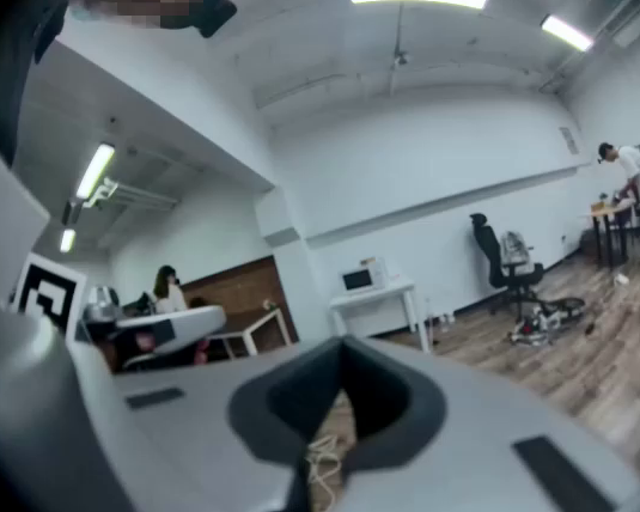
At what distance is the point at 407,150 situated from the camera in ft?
5.942

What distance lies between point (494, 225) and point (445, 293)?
113.4cm

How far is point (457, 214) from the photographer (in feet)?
5.899

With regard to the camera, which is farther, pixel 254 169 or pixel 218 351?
pixel 218 351

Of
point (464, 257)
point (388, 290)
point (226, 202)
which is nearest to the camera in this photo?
point (388, 290)

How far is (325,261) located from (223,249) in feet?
4.983

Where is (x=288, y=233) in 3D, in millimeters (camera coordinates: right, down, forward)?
(-360, -253, 2051)

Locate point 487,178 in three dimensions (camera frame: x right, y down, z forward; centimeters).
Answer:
(206.6, -96.7, 156.1)

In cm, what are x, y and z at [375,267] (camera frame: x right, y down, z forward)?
(49.9, 10.6, 157.5)

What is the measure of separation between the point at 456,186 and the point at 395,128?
105.0 cm

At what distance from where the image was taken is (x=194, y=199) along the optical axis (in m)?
2.634

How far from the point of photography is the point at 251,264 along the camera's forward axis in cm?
249.9

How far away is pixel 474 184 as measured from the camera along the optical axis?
161.6 cm

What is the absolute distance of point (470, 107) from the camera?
60.48 inches

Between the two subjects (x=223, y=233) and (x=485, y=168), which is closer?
(x=485, y=168)

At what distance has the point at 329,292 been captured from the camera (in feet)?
7.255

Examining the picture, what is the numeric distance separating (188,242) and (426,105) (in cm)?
411.9

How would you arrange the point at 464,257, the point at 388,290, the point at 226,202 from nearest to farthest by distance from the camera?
the point at 388,290
the point at 464,257
the point at 226,202

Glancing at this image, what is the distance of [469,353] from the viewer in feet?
3.793

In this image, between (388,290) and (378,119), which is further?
(378,119)

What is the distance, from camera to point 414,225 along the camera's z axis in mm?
1937

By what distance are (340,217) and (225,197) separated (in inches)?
69.05

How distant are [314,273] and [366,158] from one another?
1528 millimetres
